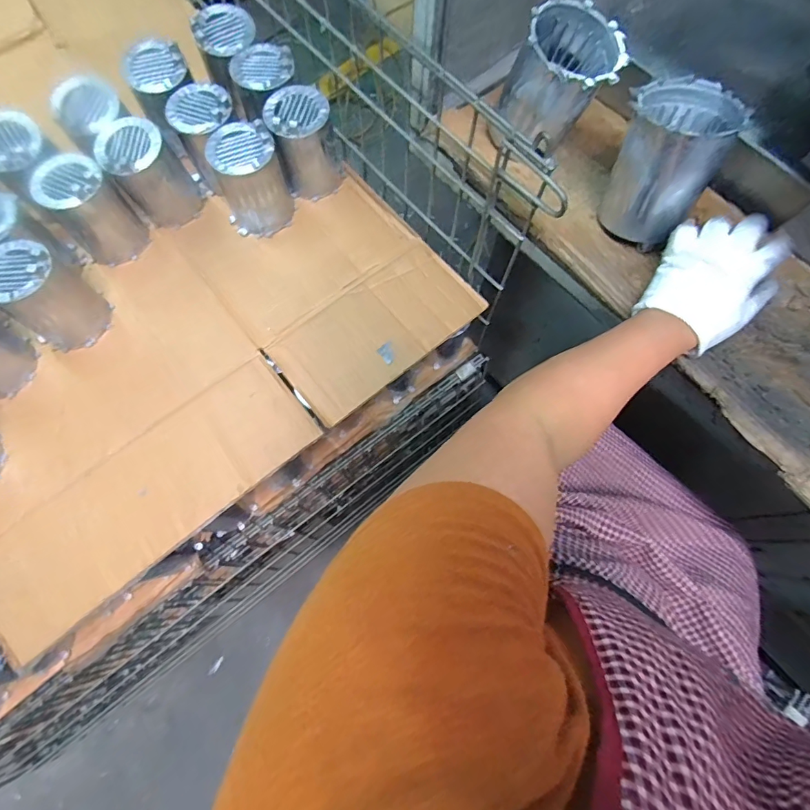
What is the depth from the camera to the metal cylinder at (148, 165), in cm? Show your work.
Edge pixels: (111, 122), (185, 223)
Physical span across the line of sight: about 18.1 cm
Apparent span = sqrt((185 - 111)^2 + (223 - 122)^2) = 125 px
Focal length: about 440 px
Distance = focal length * physical span / apparent span = 440 * 18.1 / 125 = 63.7 cm
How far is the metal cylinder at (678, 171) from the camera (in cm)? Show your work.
Edge pixels: (710, 80), (611, 236)
Physical span across the line of sight: about 18.5 cm
Apparent span = sqrt((710 - 611)^2 + (236 - 80)^2) = 185 px
Distance = focal length * physical span / apparent span = 440 * 18.5 / 185 = 44.0 cm
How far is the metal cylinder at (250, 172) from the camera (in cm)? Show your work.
Edge pixels: (229, 123), (274, 234)
Physical span across the line of sight: about 16.8 cm
Apparent span = sqrt((274 - 229)^2 + (234 - 123)^2) = 120 px
Distance = focal length * physical span / apparent span = 440 * 16.8 / 120 = 61.6 cm
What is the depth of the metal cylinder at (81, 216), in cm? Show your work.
Edge pixels: (42, 162), (138, 256)
Physical span across the line of sight: about 18.6 cm
Apparent span = sqrt((138 - 42)^2 + (256 - 162)^2) = 134 px
Distance = focal length * physical span / apparent span = 440 * 18.6 / 134 = 61.1 cm
